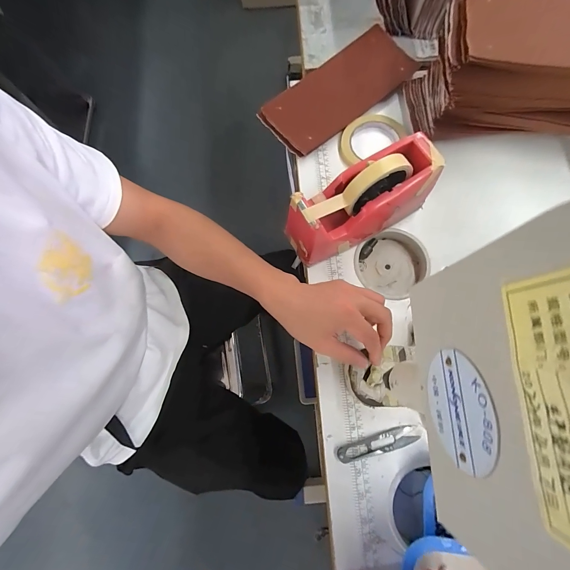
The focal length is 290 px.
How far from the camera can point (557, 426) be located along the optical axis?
83mm

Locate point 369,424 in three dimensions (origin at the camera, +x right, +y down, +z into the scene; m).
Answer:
(0.108, 0.178, 0.370)

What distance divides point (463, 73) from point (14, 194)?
487 millimetres

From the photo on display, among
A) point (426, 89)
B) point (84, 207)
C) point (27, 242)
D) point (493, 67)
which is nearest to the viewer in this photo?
point (27, 242)

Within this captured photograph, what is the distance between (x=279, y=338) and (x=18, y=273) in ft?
2.811

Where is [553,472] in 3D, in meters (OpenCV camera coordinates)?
(0.079, 0.055, 0.085)

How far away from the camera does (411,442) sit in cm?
36.1

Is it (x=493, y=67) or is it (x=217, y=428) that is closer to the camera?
(x=493, y=67)

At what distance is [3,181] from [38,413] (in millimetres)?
193

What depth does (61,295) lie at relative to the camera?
0.895 ft

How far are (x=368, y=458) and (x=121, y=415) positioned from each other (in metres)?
0.364

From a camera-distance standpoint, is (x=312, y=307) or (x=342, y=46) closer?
(x=312, y=307)

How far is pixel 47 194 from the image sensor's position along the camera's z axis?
25.5 centimetres

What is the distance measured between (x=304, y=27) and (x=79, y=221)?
0.509 meters

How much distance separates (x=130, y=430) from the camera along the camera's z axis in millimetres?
453

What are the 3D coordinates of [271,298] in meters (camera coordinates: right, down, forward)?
(-0.016, 0.016, 0.346)

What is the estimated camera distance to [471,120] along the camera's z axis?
0.414m

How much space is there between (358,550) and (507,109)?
1.887 feet

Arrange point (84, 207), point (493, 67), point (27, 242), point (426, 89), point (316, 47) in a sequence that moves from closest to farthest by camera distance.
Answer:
point (27, 242), point (84, 207), point (493, 67), point (426, 89), point (316, 47)

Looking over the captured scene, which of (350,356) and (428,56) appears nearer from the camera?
(350,356)

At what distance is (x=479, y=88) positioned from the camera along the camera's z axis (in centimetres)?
35.9

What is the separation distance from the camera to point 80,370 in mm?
293

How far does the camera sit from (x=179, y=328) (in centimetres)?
51.1
